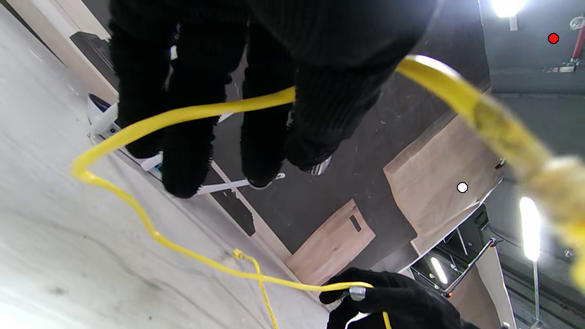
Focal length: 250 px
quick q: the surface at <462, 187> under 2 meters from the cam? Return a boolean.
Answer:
true
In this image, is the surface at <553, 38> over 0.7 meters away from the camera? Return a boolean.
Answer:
true
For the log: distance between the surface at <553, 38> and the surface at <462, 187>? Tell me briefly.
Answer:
From the surface at <553, 38> to the surface at <462, 187> it is 1.481 meters.
